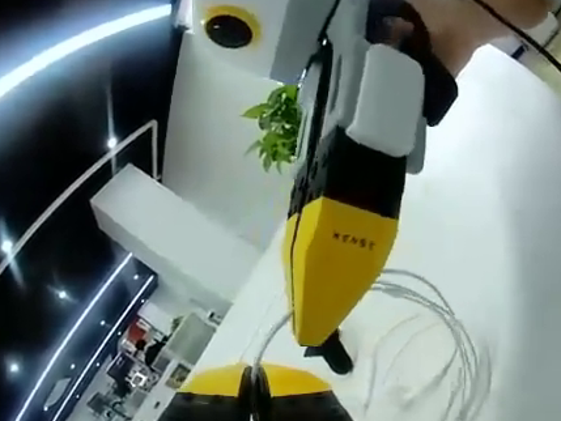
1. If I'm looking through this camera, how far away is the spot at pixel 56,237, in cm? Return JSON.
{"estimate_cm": 219}
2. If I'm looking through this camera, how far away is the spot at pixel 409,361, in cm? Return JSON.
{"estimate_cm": 14}
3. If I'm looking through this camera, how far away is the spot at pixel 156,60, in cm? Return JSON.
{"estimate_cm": 213}
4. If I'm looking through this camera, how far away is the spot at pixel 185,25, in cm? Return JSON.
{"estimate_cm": 196}
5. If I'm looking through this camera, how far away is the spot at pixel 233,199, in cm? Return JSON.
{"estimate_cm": 320}
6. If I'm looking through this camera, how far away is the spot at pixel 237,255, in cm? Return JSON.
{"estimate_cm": 259}
